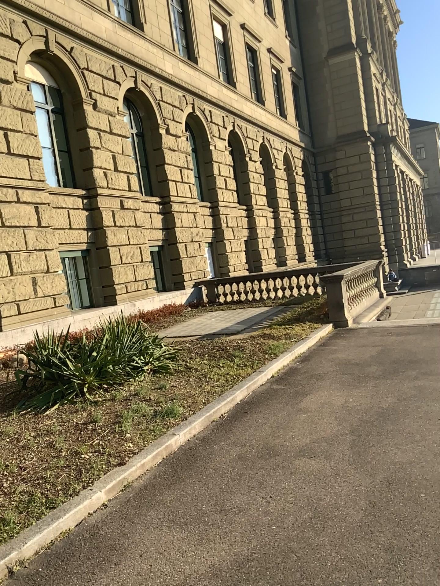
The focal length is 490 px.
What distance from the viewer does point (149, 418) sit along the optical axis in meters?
4.71

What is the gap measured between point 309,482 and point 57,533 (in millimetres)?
1641

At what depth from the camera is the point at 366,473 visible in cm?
331

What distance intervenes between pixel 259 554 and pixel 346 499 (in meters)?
0.74

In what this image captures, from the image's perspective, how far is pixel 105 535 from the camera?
2914mm

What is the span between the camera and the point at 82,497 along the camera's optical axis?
11.1 feet

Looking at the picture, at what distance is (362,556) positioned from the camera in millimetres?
2453

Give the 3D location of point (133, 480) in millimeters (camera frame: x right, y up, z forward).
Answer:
(-639, -1444, 3611)

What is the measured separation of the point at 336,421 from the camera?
4.38 metres

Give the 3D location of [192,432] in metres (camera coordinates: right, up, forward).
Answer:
(-0.24, -1.35, 4.47)

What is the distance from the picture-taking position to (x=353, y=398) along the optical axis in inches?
193

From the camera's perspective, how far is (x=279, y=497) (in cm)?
315

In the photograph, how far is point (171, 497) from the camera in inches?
131

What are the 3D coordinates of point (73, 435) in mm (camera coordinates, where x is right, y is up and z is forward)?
(-1319, -1345, 4402)
